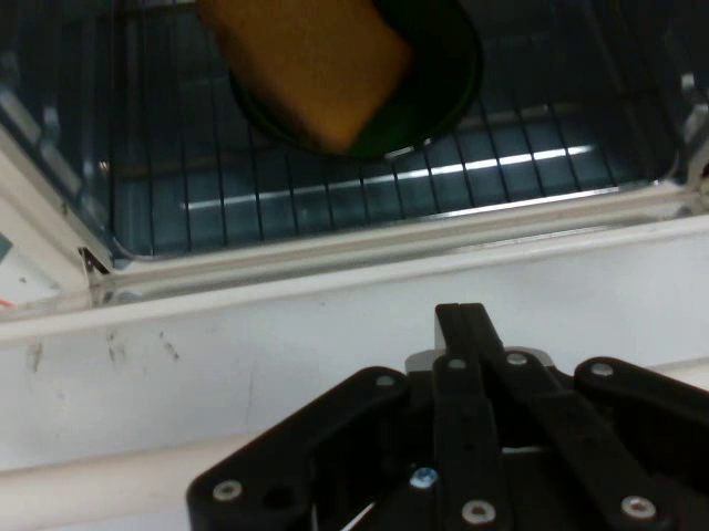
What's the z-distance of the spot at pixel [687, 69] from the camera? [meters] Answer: The spot at pixel [687, 69] sits about 0.419 meters away.
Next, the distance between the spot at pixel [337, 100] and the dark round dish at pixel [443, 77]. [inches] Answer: 2.8 inches
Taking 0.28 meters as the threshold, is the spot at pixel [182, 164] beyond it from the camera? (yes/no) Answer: Yes
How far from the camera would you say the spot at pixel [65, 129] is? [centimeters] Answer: The depth is 38.1 centimeters.
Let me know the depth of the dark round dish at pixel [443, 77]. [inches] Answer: 17.2 inches from the camera.
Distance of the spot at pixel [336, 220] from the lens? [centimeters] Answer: 47.1 centimeters.
